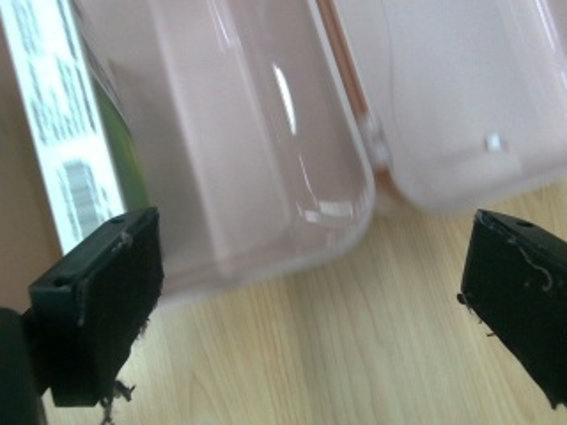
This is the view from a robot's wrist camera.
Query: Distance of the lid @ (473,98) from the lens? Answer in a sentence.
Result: Seen from the camera, the lid @ (473,98) lies at a depth of 289 millimetres.
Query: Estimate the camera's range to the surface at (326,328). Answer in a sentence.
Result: The surface at (326,328) has a depth from the camera of 267 millimetres.
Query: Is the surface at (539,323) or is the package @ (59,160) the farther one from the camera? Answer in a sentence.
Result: Of the surface at (539,323) and the package @ (59,160), the camera is farther from the package @ (59,160).
